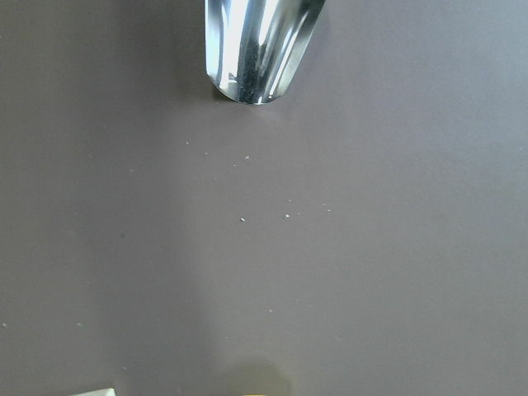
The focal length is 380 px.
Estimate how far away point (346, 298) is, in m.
0.346
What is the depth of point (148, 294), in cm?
33.8
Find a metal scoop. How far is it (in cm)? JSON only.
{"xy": [257, 39], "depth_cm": 30.6}
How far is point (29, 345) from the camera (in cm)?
33.7
